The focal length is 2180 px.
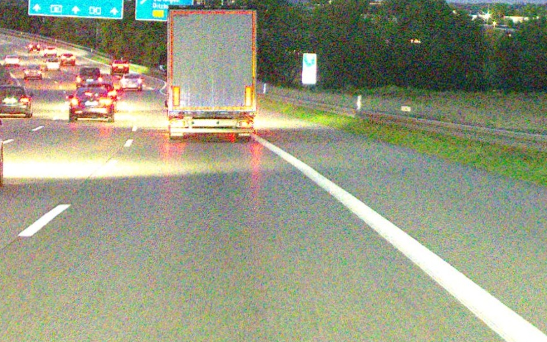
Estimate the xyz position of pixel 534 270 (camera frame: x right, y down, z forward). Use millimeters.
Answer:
(2200, 836, 18381)

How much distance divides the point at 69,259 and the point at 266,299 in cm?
390

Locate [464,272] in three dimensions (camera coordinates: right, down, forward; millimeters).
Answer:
(1588, 838, 18156)

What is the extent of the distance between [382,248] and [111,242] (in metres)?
2.68

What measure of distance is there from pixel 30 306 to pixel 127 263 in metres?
3.43

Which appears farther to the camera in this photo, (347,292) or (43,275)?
(43,275)

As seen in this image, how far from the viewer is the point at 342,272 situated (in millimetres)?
18150

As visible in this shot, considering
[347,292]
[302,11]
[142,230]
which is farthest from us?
[302,11]

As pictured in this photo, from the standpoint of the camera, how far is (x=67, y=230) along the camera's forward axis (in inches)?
917

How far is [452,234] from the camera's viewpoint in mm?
22837

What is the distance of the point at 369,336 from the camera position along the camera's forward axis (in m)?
13.5

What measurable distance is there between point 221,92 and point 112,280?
145 ft

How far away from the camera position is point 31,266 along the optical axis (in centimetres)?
1848

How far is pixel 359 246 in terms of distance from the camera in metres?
21.2

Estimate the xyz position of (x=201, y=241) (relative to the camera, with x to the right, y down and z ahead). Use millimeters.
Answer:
(-709, 694, 21556)

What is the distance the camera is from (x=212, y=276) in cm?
1772

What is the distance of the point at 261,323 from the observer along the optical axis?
14131 mm

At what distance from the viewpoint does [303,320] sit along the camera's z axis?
1439cm

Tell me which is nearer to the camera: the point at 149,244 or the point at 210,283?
the point at 210,283

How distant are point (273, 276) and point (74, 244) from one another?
12.7 ft

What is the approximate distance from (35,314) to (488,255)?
6324 millimetres

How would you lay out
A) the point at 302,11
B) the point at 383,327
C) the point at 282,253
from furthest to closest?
the point at 302,11 → the point at 282,253 → the point at 383,327
